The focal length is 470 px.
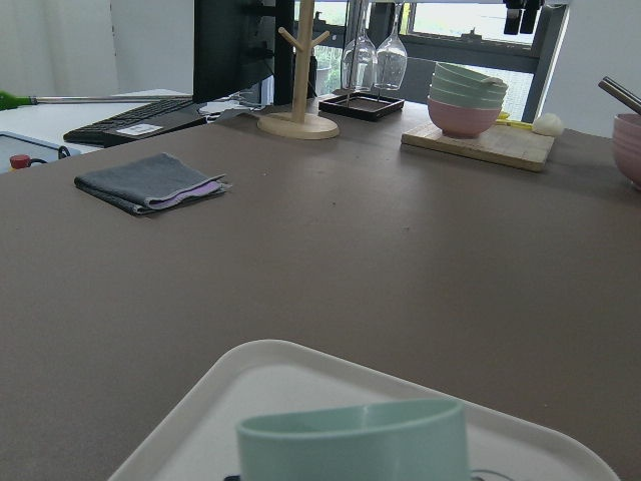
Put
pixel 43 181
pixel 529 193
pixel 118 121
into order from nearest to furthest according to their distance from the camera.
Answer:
pixel 43 181, pixel 529 193, pixel 118 121

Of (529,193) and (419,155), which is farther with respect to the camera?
(419,155)

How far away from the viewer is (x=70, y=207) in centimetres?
46.9

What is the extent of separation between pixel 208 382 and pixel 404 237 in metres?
0.273

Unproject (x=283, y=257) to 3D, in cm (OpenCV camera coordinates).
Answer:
(-3.3, 1.2, 41.9)

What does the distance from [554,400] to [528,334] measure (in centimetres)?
6.6

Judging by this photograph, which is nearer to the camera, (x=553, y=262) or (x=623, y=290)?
(x=623, y=290)

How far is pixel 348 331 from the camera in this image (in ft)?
1.082

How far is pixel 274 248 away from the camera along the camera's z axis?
1.414 ft

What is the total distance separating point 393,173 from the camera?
2.171 ft

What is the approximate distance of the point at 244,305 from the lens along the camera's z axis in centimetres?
34.8

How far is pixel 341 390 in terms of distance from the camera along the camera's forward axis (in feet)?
0.907

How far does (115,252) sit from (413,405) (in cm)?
30.3

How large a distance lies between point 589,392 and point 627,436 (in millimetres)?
34

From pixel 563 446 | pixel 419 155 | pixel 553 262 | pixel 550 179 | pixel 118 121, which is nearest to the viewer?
pixel 563 446

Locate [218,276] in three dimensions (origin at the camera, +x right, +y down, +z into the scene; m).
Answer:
(-0.083, 0.027, 0.380)

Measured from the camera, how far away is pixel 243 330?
0.321 meters

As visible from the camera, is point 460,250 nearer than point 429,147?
Yes

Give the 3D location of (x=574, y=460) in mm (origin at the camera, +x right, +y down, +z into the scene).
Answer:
(130, 112, 238)

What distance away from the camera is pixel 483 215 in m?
0.547

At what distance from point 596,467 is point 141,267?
0.335 metres

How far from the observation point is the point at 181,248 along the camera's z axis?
0.416 metres

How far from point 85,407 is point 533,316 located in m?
0.318
